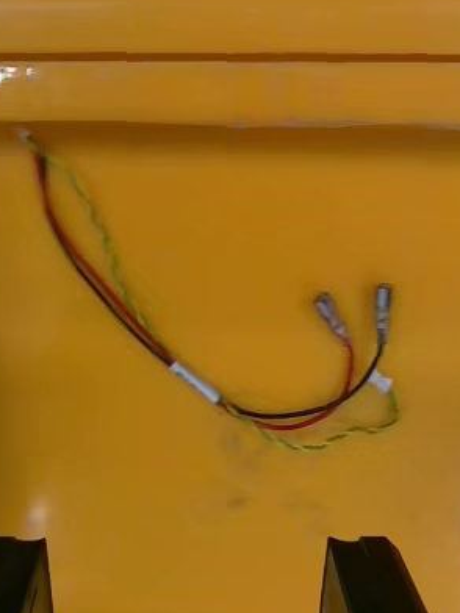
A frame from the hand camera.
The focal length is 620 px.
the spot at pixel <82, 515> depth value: 0.275 meters.
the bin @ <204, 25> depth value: 0.149 meters.
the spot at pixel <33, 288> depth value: 0.241 meters.
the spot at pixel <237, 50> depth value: 0.151 meters.
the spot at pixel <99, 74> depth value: 0.154 meters.
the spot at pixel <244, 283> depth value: 0.237 meters.
